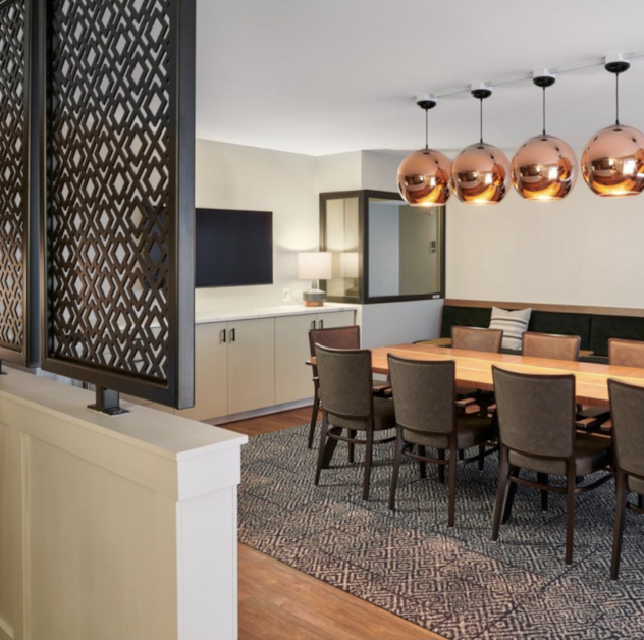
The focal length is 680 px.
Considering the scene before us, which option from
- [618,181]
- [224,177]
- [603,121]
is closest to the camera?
[618,181]

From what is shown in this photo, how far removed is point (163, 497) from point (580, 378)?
2.75 m

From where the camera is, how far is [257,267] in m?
6.51

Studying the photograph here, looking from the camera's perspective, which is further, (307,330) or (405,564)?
(307,330)

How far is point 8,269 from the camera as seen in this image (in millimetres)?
2601

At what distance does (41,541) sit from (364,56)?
2.73 m

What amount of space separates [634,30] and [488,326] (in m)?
4.35

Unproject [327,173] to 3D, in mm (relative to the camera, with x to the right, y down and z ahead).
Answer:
(58, -1499, 6998)

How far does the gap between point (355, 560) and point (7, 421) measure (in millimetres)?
1672

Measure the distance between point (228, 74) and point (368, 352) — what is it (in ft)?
5.83

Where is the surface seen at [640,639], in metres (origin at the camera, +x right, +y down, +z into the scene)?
(1.16, 1.16, 2.48)

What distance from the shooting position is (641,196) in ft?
20.3

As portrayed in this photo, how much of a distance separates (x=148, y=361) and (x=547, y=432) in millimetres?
1980

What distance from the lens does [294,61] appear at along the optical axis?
3.64 meters

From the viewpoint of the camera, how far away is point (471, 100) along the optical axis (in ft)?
14.7

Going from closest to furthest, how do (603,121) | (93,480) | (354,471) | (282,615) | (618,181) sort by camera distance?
(93,480) < (282,615) < (618,181) < (354,471) < (603,121)

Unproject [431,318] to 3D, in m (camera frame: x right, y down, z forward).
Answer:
(1.22, -0.02, 7.60)

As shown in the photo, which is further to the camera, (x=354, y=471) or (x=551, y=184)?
(x=354, y=471)

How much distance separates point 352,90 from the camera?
4.24 m

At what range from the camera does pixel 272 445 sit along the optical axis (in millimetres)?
5118

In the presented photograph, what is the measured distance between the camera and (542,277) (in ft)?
22.8

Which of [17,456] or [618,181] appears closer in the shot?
[17,456]

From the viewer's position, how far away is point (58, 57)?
216 cm
